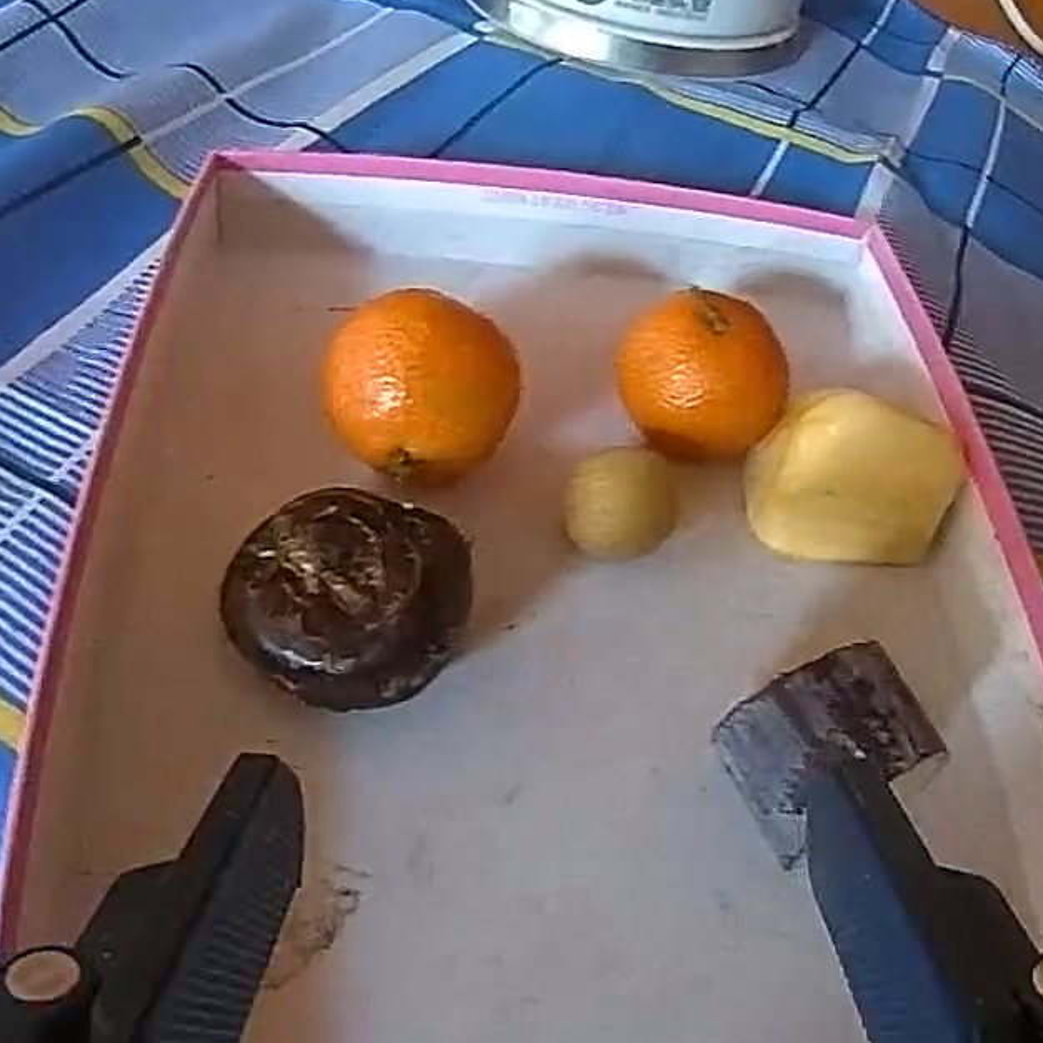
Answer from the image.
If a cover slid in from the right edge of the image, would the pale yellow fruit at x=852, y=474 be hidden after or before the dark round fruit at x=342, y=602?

before

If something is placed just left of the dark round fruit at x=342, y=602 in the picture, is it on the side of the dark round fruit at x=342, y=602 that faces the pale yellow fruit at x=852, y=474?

no

